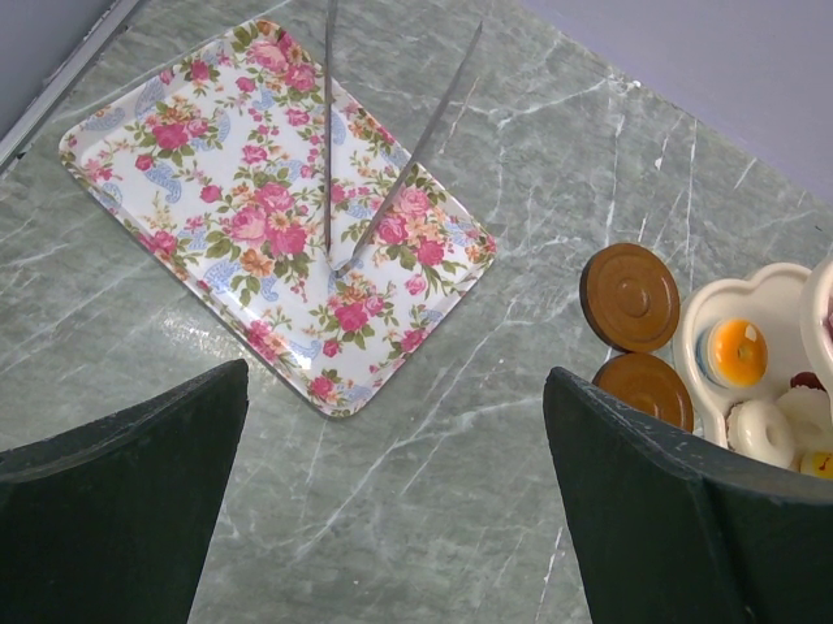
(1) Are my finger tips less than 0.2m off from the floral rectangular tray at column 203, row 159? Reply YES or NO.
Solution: NO
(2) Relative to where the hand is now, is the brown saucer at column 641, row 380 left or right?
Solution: right
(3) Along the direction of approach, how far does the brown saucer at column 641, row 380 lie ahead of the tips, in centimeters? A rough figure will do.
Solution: 18cm
